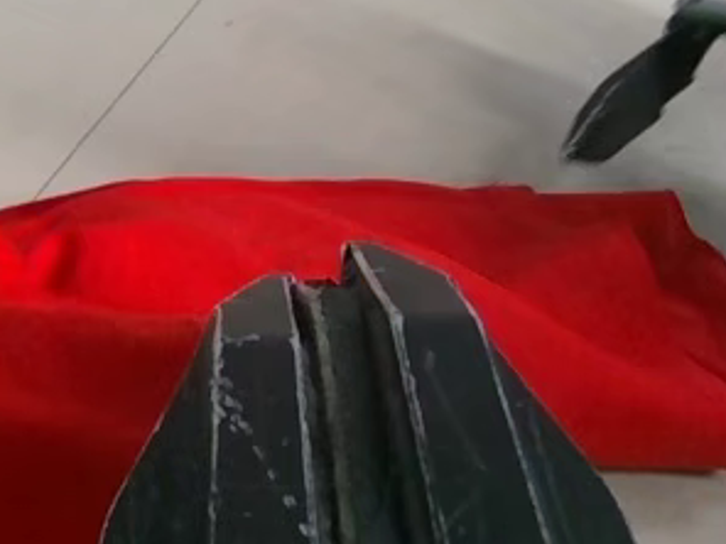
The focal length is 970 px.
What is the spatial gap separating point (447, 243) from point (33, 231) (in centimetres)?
14.5

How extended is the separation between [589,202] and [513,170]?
1.45 inches

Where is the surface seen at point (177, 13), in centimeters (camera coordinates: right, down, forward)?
(-8.1, -11.4, 41.4)

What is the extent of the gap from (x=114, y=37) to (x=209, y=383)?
34.9 centimetres

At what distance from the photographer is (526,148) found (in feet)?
1.358

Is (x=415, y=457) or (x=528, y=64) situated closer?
(x=415, y=457)

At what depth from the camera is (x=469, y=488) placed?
0.205 ft

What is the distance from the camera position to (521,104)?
0.436m

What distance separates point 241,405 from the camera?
6.8 centimetres

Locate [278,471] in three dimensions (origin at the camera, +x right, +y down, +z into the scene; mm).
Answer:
(-6, 13, 63)

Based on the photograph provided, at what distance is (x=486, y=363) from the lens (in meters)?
0.072

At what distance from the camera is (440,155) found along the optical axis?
0.395m

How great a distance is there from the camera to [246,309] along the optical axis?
79 millimetres

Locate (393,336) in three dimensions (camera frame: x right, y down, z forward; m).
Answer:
(0.002, 0.005, 0.072)

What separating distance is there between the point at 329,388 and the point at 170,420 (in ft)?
0.040

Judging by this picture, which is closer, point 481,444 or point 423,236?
point 481,444

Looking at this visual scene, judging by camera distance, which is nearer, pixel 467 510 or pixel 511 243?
pixel 467 510

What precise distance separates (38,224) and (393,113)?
0.568ft

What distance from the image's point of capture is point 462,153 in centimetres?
40.1

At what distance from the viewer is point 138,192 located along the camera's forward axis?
0.309 metres

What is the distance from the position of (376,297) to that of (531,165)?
1.111 feet
